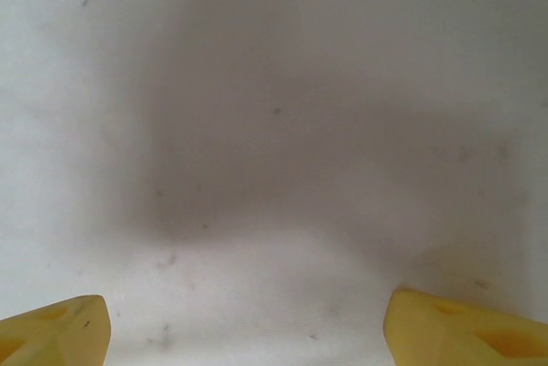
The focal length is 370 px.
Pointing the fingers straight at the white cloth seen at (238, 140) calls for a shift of 0 cm to the left and 4 cm up.
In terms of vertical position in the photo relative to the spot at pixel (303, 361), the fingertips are further up.
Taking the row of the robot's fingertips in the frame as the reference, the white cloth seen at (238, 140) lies above it.
